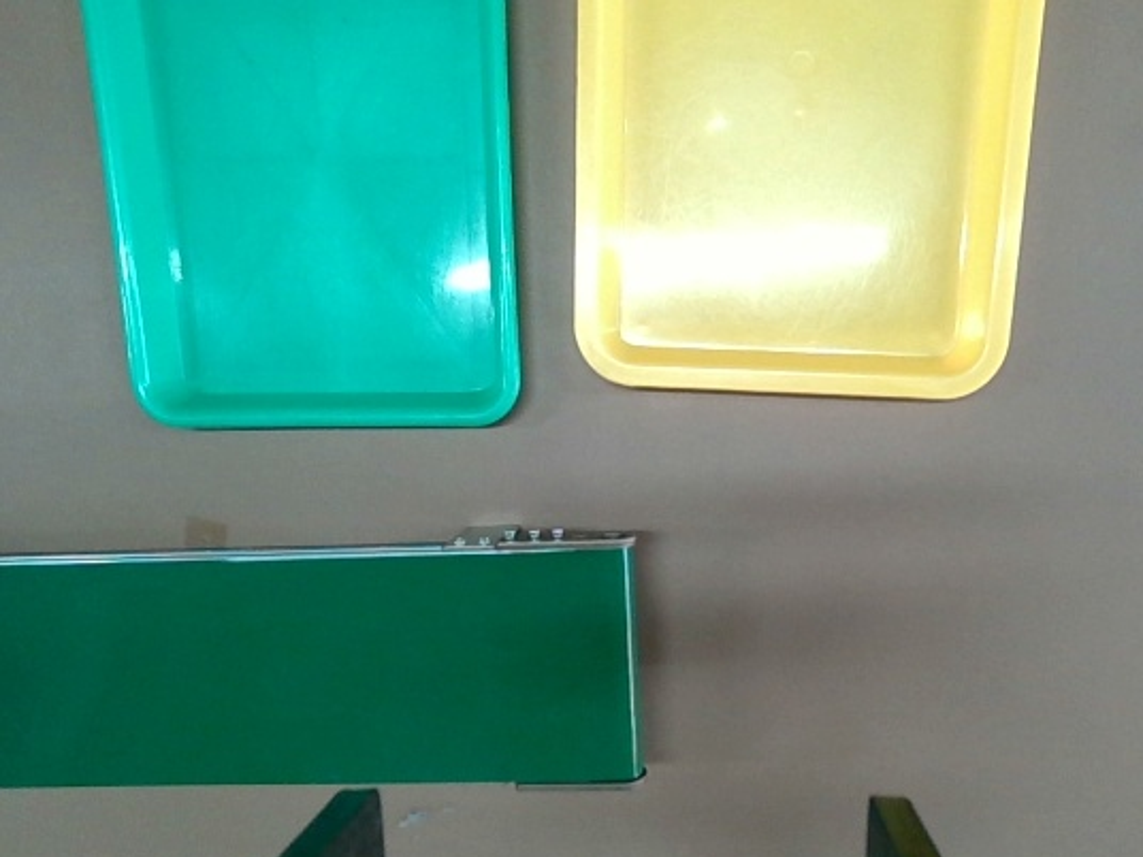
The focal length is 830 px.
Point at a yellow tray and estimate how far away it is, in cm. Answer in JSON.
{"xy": [811, 190], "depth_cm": 51.1}
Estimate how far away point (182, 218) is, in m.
0.53
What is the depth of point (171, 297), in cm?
53.6
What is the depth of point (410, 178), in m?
0.52
